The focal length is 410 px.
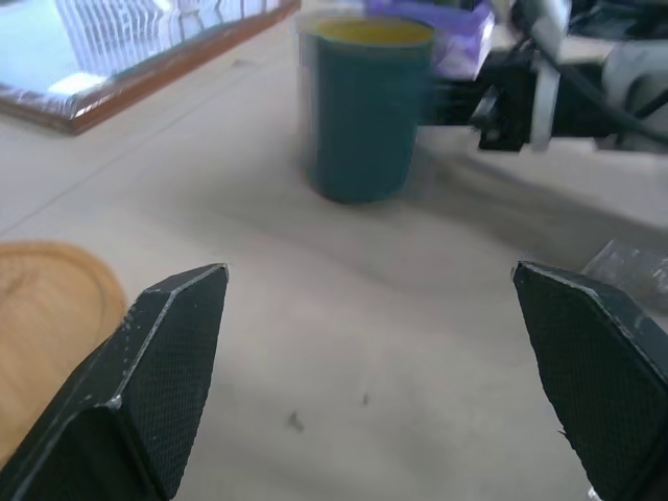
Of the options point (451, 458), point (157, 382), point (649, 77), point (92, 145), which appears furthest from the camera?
point (92, 145)

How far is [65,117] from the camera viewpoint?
30.4 cm

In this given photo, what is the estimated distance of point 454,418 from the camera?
152mm

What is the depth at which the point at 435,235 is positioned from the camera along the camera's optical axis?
0.764 ft

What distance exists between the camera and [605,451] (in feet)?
0.221

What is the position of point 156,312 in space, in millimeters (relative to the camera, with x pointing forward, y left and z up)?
(68, 29, -10)

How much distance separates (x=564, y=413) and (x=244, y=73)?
41.3 centimetres

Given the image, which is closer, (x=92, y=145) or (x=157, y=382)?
(x=157, y=382)

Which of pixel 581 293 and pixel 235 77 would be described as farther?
pixel 235 77

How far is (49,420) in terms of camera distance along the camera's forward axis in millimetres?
53

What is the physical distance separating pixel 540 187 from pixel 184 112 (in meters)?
0.283

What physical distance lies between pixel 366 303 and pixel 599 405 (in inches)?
5.10

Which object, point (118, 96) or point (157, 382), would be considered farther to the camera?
point (118, 96)

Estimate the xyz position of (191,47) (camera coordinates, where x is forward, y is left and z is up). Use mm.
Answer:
(399, 139, 201)

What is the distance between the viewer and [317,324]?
0.610 ft

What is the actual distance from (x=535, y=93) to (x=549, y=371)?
0.199m

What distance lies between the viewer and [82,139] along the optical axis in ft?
1.017

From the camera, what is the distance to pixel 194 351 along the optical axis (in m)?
0.078

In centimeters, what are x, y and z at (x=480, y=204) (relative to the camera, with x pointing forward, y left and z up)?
(25.5, -9.1, 3.0)

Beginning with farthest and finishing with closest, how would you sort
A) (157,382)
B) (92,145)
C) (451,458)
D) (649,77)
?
(92,145), (649,77), (451,458), (157,382)

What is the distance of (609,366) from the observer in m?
0.067

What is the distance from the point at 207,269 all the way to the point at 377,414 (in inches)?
3.78

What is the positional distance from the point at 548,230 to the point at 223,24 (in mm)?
391
